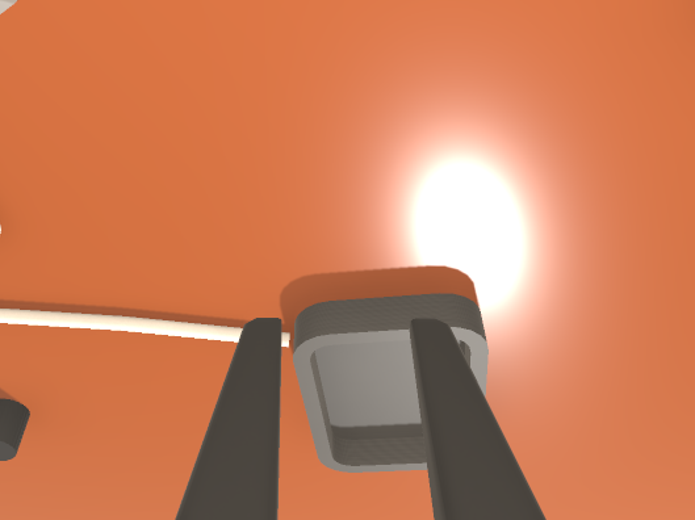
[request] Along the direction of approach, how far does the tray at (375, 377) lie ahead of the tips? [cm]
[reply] The tray at (375, 377): 11.4 centimeters.
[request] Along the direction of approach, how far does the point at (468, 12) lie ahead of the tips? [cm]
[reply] The point at (468, 12): 11.4 centimeters.
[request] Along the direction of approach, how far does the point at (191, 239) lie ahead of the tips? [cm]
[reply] The point at (191, 239): 11.8 centimeters.
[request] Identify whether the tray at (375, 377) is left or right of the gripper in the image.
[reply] Right!
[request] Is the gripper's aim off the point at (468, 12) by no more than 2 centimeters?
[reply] No
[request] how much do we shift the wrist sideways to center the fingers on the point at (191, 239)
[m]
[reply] 0.054 meters left, roughly.
